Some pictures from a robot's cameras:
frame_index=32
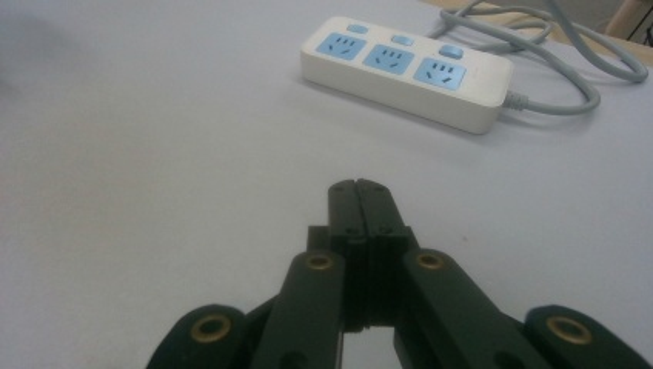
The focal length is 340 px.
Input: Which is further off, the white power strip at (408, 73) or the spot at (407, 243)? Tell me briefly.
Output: The white power strip at (408, 73).
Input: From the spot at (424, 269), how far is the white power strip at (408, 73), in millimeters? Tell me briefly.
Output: 219mm or so.
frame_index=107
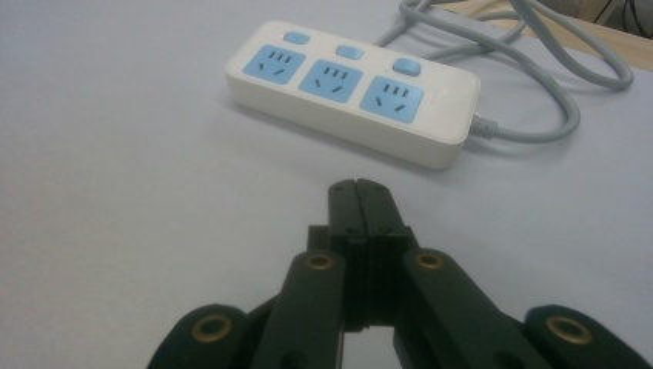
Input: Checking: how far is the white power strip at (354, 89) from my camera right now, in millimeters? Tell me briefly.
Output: It's 216mm away.
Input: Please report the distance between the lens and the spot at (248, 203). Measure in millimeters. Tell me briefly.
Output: Depth: 204mm.
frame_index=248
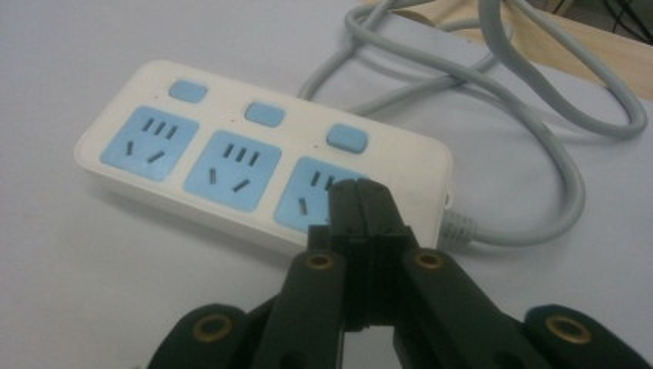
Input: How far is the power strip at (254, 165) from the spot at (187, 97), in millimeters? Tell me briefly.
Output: Just about 53mm.
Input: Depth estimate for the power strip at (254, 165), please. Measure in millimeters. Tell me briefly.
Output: 149mm from the camera.
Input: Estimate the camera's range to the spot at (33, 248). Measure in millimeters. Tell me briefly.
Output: It's roughly 158mm from the lens.
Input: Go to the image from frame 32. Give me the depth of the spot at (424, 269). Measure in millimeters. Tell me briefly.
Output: That's 69mm.
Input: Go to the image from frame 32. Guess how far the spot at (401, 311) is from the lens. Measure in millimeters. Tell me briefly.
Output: Maybe 76mm.
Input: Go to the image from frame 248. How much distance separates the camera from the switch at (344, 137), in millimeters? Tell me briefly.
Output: The camera is 155mm from the switch at (344, 137).
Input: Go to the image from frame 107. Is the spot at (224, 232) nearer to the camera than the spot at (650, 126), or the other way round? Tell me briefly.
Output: Pretty sure it's the spot at (224, 232).
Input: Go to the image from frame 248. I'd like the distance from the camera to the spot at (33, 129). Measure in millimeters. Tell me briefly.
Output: Close to 188mm.
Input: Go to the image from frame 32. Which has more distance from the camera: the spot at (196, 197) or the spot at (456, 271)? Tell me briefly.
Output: It would be the spot at (196, 197).
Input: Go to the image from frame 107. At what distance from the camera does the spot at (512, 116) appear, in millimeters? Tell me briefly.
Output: That's 247mm.
